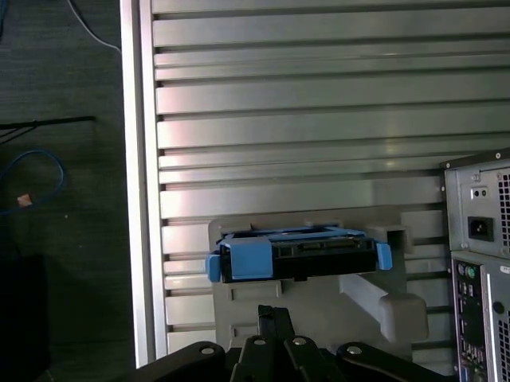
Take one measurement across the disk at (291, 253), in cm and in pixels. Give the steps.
True span ≈ 11.4 cm
Endpoints: (205, 260), (390, 247)
Apparent span = sqrt((390 - 205)^2 + (260 - 247)^2) = 185 px
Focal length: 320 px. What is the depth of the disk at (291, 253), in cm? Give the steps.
Depth = focal length * true span / apparent span = 320 * 11.4 / 185 = 19.7 cm
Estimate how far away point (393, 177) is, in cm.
36.4
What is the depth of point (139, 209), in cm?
35.4
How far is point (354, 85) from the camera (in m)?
0.37
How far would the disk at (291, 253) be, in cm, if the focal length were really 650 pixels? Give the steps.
Depth = focal length * true span / apparent span = 650 * 11.4 / 185 = 40.1 cm
